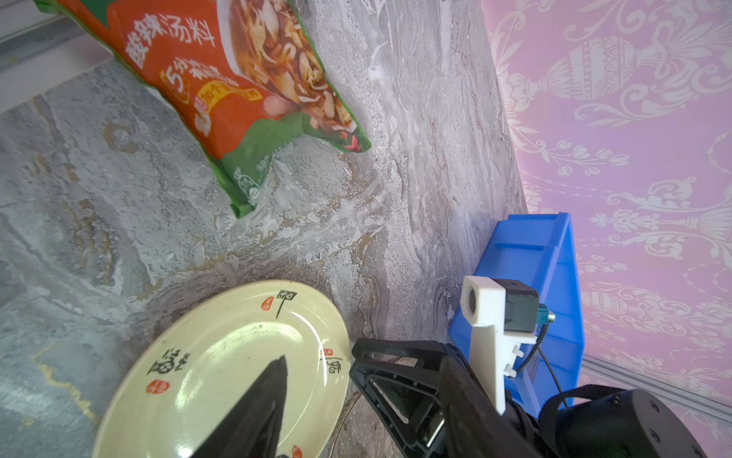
### How far laterally do the gripper fingers have to travel to be aligned with the calligraphy plate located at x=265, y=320? Round it.
0.07 metres left

### How far laterally do the gripper fingers have to travel to be aligned with the soup packet? Round it.
0.07 metres left

### How far laterally do the gripper fingers have to travel to be aligned with the plastic bin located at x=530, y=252? Round it.
0.24 metres right

### Given the wrist camera frame, should the end effector be moved up or down to point directly at the soup packet?
up

### How far ahead of your fingertips is the plastic bin, counting only the way the gripper faces? Round it.
0.24 metres

### How far in front of the tool tip does the calligraphy plate sit along the gripper's pointing direction, ignoring sideways offset? Round it.
0.07 metres

### how far ahead of the gripper tips is the soup packet along its axis
Round it.
0.09 metres

